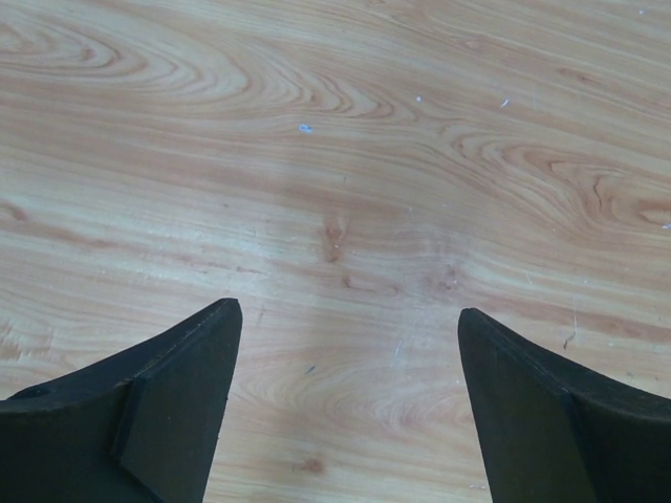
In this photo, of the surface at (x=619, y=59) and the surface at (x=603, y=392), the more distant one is the surface at (x=619, y=59).
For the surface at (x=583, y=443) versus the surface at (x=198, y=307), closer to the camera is the surface at (x=583, y=443).
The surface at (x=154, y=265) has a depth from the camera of 313 millimetres.
